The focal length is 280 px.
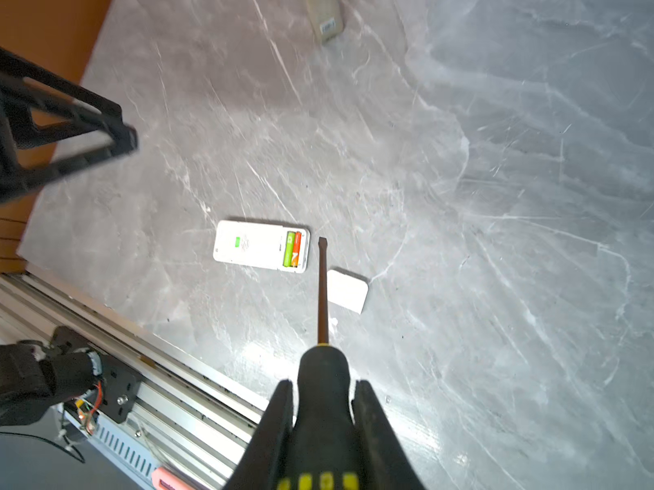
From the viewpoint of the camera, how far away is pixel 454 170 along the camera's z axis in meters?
0.337

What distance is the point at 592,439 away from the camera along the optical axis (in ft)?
0.904

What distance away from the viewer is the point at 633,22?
306 mm

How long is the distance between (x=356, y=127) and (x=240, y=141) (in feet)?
0.594

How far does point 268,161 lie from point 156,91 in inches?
10.81

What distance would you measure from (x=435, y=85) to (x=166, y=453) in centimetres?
60.0

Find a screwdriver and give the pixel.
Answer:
(323, 292)

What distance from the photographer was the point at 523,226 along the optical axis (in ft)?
1.022

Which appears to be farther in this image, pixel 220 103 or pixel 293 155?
pixel 220 103

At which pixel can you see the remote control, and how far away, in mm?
(251,246), 379 mm

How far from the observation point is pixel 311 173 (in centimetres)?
38.7

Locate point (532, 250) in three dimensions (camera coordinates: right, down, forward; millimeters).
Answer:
(227, 5, 306)

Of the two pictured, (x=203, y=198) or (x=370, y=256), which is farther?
(x=203, y=198)

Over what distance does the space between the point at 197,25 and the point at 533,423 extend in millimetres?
724

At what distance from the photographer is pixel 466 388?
0.308 m

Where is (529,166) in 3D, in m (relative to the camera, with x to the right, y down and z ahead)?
(0.232, -0.085, 0.317)

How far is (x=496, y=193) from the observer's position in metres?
0.322

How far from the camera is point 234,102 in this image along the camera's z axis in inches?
17.22

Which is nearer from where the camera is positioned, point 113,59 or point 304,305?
point 304,305
